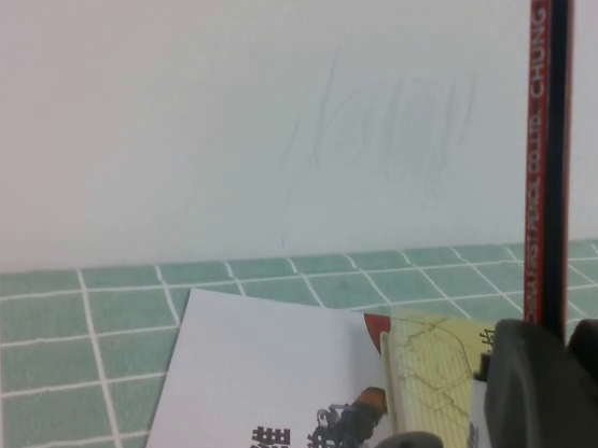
1. How much farther away does the surface at (269, 371) sit than the surface at (573, 430), in mm? No need to be exact.
276 mm more distance.
2. How much farther away does the surface at (373, 19) sit than the surface at (56, 408), in mm? No need to be exact.
104 mm more distance.
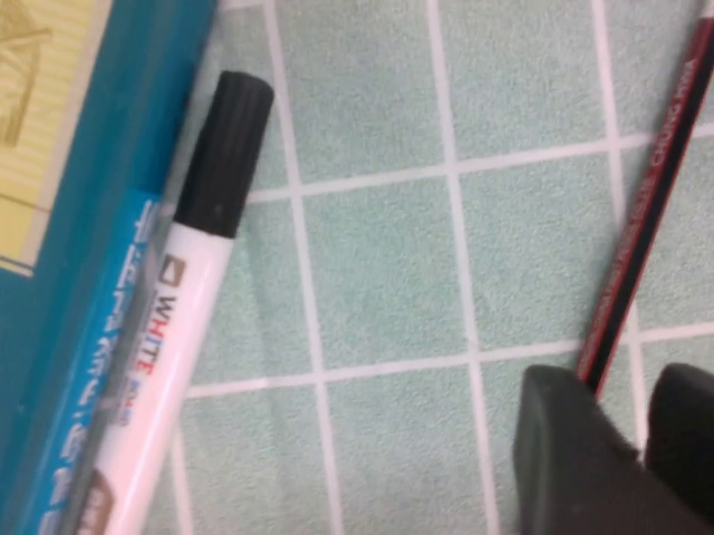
3. How much farther away does the surface at (93, 311) sit than the surface at (644, 486), in mm? No need to be exact.
85 mm more distance.
